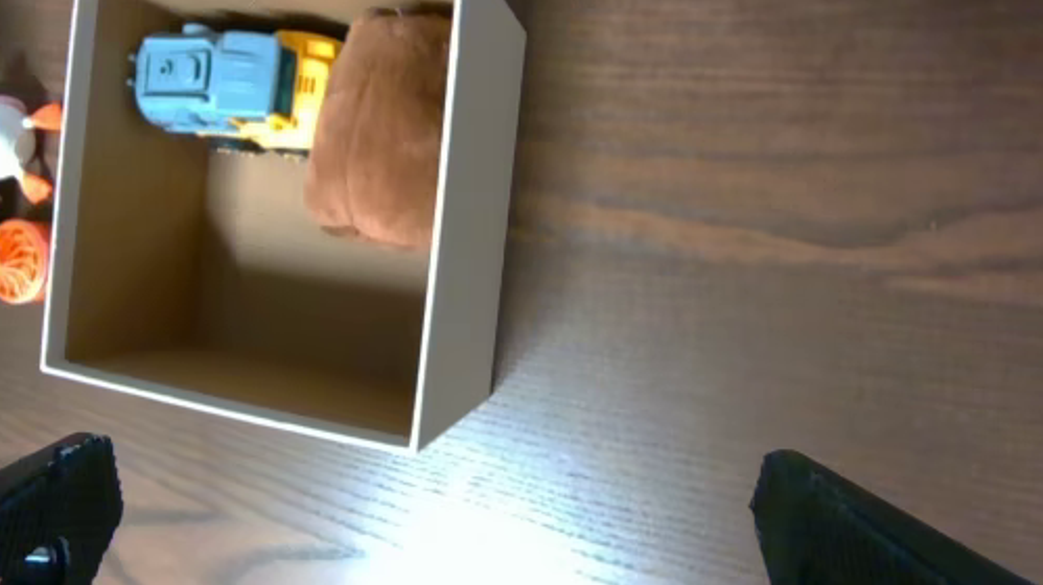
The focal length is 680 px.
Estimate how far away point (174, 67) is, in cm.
32.4
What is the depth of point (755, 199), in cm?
30.4
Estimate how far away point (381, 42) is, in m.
0.284
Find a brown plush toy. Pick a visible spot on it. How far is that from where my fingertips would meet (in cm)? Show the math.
Where the fingertips would meet: pixel (429, 496), depth ≈ 9.5 cm
Brown plush toy: pixel (368, 195), depth ≈ 27.2 cm
Forward = object depth − fingertip depth = 27.2 − 9.5 = 17.7 cm
Right of the fingertips ≈ -2.4 cm
Down from the fingertips ≈ -5.6 cm
Distance = √(forward² + right² + down²) = √(17.7² + (-2.4)² + (-5.6)²) = 18.7 cm
